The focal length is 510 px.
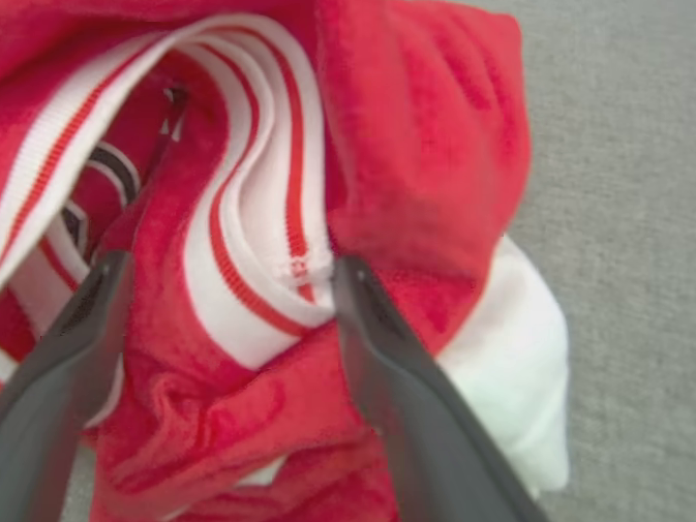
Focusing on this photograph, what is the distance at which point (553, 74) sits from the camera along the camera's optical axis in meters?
0.220

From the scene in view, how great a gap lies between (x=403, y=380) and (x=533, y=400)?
1.93 inches

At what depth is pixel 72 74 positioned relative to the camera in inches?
3.29

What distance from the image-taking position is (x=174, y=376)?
94mm

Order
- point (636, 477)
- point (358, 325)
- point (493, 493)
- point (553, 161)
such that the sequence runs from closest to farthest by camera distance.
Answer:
1. point (493, 493)
2. point (358, 325)
3. point (636, 477)
4. point (553, 161)

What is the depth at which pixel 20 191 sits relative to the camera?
0.079 metres

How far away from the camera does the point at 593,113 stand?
206 millimetres

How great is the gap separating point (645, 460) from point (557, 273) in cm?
5.2

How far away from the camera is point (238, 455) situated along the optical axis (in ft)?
0.295

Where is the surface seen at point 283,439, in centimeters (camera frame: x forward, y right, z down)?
(9.1, -1.1, 3.2)

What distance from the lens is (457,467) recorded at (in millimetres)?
70

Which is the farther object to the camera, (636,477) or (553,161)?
(553,161)

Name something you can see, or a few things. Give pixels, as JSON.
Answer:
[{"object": "garment", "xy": [240, 183]}]

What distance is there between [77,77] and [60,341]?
4.8cm

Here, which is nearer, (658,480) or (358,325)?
(358,325)

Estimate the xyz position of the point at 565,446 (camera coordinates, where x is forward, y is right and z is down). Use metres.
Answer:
(0.138, 0.052, 0.045)

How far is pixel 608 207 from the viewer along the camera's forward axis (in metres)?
0.180

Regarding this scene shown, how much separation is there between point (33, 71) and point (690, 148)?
0.679ft
